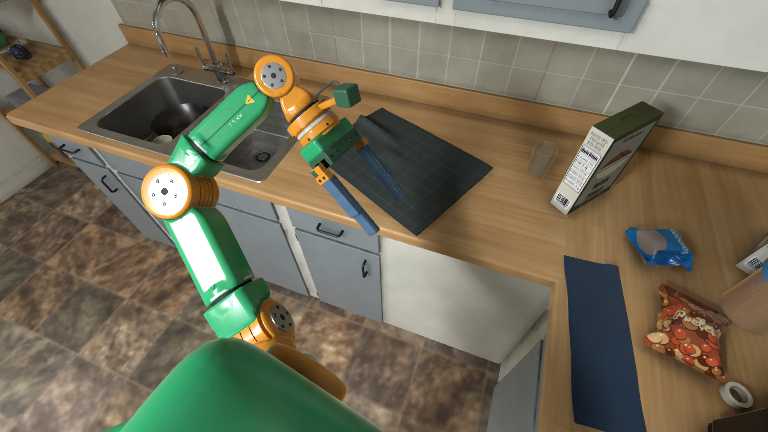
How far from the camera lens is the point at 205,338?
171.9 centimetres

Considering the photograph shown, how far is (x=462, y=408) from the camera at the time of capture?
4.967 ft

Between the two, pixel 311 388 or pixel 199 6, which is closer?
pixel 311 388

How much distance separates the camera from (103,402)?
1.548 meters

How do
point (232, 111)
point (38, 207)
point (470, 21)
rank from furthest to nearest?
point (38, 207) > point (470, 21) > point (232, 111)

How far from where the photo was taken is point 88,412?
1.525 m

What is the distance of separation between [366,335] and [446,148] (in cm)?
101.8

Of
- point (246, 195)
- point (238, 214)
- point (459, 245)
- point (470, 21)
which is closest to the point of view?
point (470, 21)

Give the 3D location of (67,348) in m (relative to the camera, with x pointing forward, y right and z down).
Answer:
(1.699, -1.542, 0.645)

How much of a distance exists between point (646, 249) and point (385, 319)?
1.101 meters

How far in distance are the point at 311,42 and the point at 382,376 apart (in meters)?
1.459

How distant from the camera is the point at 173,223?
1.479 feet

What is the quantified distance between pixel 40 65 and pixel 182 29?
3.050 ft

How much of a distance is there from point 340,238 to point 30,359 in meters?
1.720

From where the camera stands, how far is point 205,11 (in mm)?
1430

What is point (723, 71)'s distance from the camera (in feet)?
3.153

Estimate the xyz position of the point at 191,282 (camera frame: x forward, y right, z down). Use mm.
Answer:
(1913, -1056, 365)

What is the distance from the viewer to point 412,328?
163.1 cm

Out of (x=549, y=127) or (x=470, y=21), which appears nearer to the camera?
(x=470, y=21)

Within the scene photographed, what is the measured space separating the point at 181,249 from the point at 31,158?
292.9 centimetres

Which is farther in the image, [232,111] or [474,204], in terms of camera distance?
[474,204]

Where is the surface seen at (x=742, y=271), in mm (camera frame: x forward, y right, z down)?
(893, 918, 142)

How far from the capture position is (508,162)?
1155 mm
